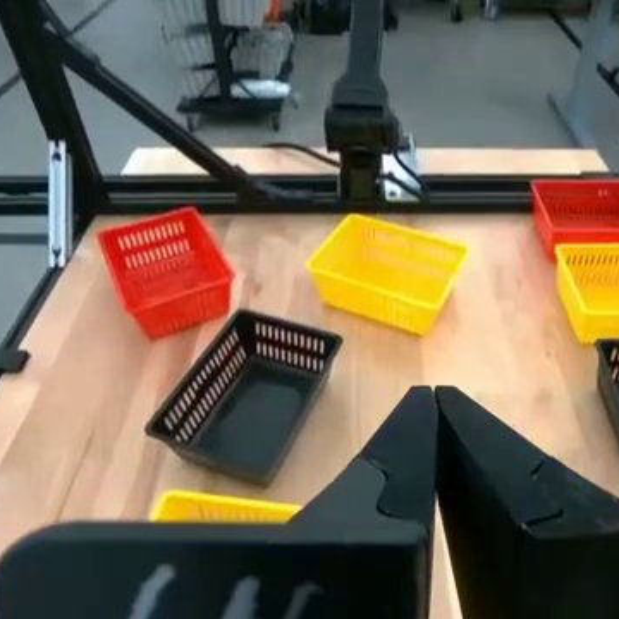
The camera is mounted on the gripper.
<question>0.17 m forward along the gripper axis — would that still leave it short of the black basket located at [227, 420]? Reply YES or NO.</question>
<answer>YES</answer>
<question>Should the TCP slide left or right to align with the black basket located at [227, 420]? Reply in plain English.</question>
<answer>Going by the photo, left.</answer>
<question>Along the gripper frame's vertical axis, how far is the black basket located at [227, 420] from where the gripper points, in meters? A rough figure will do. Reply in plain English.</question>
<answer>A correction of 0.21 m down.</answer>
